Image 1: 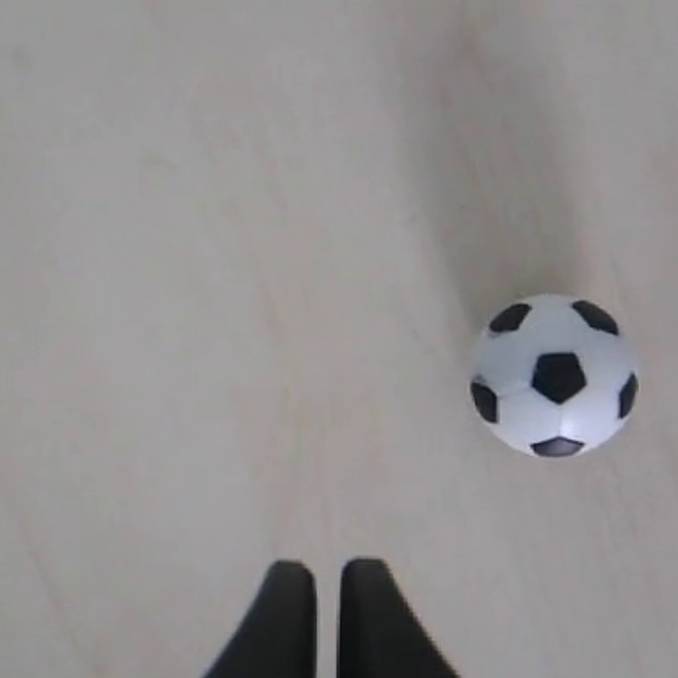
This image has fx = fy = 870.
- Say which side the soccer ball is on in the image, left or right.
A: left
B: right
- B
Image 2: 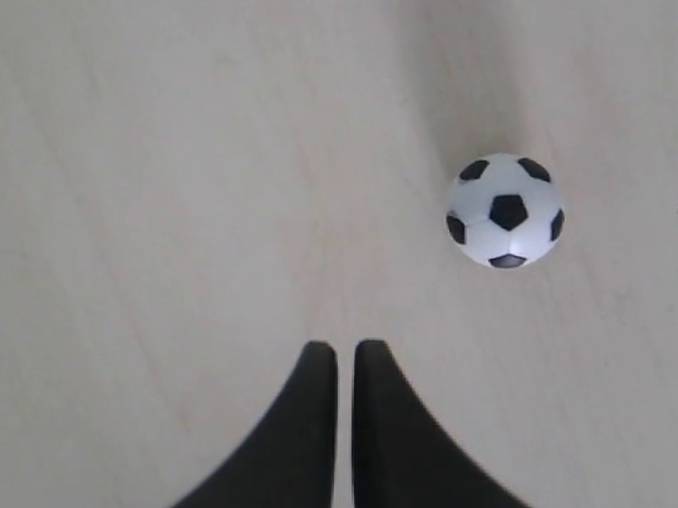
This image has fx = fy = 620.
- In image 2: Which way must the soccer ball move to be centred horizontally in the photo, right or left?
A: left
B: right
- A
